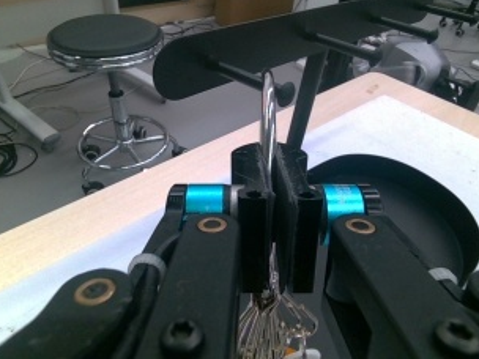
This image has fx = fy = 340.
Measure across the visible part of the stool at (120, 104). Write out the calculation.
True span ≈ 52.7 cm
Edge pixels: (98, 14), (137, 167)
Span in pixels = √((137 − 98)² + (167 − 14)²) = 158 px
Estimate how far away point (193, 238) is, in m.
0.07
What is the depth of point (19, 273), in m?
0.28
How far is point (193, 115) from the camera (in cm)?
161.3
